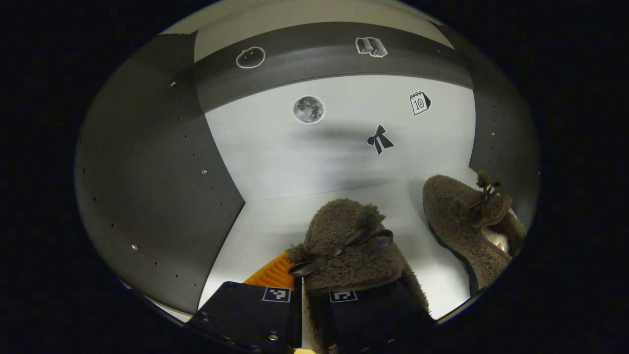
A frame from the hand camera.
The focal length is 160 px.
Is it the case that the surface at x=319, y=173 is closer to the camera than the surface at x=421, y=241?
Answer:
no
Can you tell how far the surface at x=416, y=114 is from the camera? A rough figure will do.
Answer:
about 17 centimetres
Distance of the surface at x=228, y=116 from the lens? A rough figure will do.
Answer:
about 18 centimetres
Along the viewing direction, how far away is the surface at x=318, y=106? A rough figure will do.
Answer:
about 18 centimetres
For this image, determine the depth of the surface at x=290, y=103. A rough figure will do.
Answer:
about 18 centimetres
Depth to the surface at x=367, y=69, please. A rough figure will do.
Answer:
about 14 centimetres
